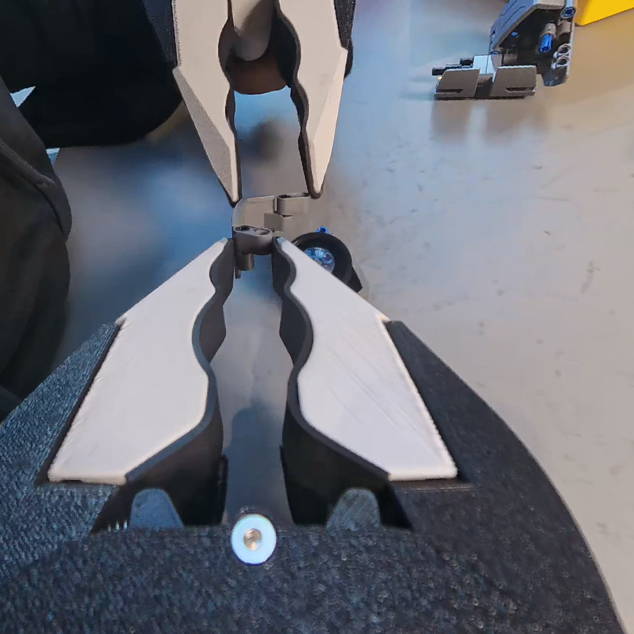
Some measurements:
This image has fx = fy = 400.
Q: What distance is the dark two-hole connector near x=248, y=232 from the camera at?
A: 5.6 inches.
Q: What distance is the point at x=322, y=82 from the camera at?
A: 6.6 inches.
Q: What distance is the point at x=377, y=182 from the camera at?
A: 9.3 inches.
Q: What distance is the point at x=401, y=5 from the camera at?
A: 13.4 inches.
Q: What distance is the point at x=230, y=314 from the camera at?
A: 8.0 inches.
